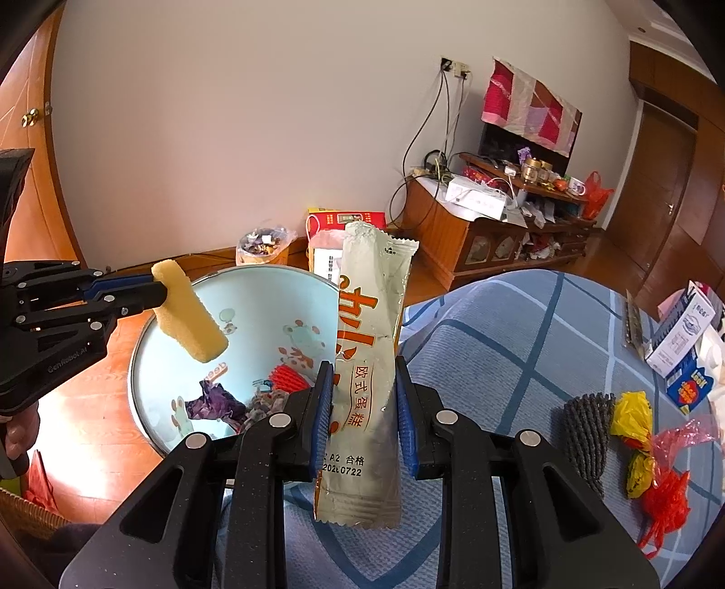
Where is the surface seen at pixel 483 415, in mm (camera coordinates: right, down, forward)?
(88, 83, 170)

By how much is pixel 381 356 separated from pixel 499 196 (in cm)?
109.7

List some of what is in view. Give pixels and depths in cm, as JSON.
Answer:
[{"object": "upright wrapper", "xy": [367, 345], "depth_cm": 11.6}, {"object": "basin", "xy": [254, 290], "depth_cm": 30.0}, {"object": "sponge", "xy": [190, 317], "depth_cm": 16.2}]

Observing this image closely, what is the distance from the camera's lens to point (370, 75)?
943mm

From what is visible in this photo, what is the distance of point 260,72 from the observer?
2.610ft

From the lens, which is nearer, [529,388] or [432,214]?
[529,388]

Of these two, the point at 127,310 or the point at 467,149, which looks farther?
the point at 467,149

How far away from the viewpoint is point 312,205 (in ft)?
4.200

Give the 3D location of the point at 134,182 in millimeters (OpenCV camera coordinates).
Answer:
(-975, -503, 850)

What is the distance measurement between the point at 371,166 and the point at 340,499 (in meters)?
1.362

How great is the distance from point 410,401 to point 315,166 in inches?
49.55

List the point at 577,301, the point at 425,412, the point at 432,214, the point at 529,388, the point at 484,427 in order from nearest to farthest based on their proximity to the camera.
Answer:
1. the point at 425,412
2. the point at 484,427
3. the point at 529,388
4. the point at 577,301
5. the point at 432,214

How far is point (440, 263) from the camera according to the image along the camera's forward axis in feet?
4.169

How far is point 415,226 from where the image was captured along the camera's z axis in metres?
1.375

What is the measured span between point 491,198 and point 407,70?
2.365 ft

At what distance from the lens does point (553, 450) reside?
0.056m

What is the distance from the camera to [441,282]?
130.3 centimetres

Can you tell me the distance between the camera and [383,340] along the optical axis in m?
0.116
